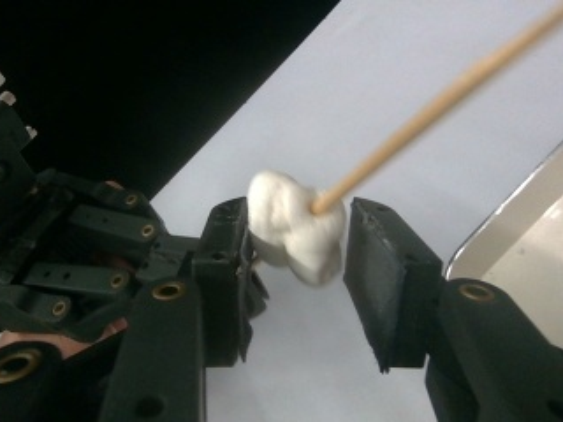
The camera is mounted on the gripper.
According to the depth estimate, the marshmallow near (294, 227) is 10.6 cm from the camera.
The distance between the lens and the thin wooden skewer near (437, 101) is 23.8 cm.
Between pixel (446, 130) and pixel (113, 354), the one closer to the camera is pixel (113, 354).
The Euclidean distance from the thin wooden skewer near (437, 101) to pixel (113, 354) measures 23.3 cm.
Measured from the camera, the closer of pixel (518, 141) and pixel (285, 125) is pixel (518, 141).
